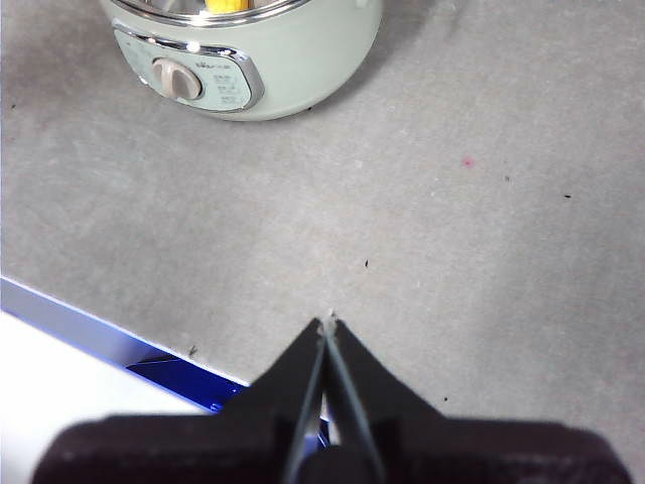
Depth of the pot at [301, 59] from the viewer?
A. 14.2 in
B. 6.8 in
A. 14.2 in

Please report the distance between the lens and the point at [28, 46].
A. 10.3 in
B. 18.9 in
B. 18.9 in

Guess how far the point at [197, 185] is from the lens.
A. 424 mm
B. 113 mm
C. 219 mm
A. 424 mm

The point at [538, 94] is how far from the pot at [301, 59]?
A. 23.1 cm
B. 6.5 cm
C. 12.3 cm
A. 23.1 cm

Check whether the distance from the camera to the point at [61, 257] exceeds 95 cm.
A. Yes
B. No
B. No

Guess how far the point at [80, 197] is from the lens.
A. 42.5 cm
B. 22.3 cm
A. 42.5 cm

